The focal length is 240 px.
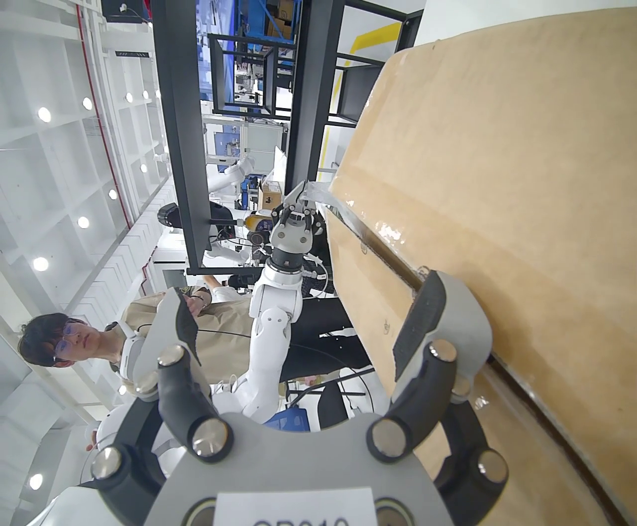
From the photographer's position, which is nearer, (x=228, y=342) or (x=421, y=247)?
(x=421, y=247)

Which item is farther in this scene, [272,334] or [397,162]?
[272,334]

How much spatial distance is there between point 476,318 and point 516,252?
28 millimetres

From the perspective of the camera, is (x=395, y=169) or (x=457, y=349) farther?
(x=395, y=169)

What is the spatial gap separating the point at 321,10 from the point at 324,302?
2.948ft

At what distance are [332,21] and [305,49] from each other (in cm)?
25.3

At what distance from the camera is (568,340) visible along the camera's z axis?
2.43 inches

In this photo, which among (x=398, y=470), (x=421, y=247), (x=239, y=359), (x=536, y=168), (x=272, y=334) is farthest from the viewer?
(x=239, y=359)

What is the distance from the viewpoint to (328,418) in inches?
49.41

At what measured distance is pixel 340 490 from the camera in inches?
2.04

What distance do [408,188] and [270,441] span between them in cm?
13.0

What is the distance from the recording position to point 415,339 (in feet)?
0.263

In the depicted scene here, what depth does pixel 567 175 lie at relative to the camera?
6.6cm

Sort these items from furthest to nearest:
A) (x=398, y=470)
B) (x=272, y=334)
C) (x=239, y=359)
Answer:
(x=239, y=359) > (x=272, y=334) > (x=398, y=470)

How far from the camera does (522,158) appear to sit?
0.258ft

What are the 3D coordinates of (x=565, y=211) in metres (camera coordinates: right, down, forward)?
(0.076, -0.015, 0.065)

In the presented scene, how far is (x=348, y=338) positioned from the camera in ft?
3.516

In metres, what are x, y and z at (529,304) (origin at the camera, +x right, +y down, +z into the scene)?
(0.069, 0.014, 0.072)

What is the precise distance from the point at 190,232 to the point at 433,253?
0.676 m

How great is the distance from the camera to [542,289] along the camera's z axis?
6.9 centimetres

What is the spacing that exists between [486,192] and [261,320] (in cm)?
43.0

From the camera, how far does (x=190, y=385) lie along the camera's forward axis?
6.8 cm

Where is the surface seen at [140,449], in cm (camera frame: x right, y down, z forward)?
(-4.8, 5.3, 6.4)
